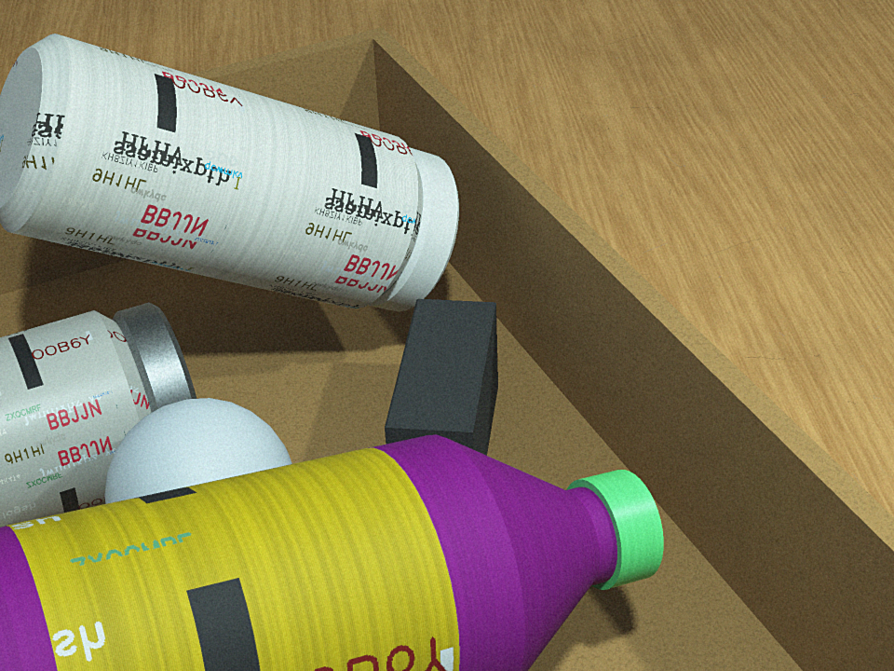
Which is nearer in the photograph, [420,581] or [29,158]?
[420,581]

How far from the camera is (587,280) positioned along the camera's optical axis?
0.491 metres

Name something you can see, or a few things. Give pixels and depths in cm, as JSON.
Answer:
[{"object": "jar", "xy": [218, 181], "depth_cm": 46.3}]

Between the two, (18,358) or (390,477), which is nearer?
(390,477)

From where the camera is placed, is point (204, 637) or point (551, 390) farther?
point (551, 390)

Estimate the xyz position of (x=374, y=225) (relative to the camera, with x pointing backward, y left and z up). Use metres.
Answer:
(-0.494, 0.024, 0.036)

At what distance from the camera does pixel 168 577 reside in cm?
31.8

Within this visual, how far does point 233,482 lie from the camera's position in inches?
13.74

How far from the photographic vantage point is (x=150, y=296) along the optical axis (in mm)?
598

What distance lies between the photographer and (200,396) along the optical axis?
1.790ft

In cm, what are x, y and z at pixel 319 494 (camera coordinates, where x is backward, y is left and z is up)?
(-34.3, 2.9, -3.7)

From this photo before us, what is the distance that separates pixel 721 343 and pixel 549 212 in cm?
10.2

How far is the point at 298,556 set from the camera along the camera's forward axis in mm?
329

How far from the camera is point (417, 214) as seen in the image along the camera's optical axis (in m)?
0.504

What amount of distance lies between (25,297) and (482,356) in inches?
8.38

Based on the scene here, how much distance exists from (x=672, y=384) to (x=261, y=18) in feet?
1.428

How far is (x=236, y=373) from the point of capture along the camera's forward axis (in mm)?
556

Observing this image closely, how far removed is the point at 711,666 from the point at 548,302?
0.147m
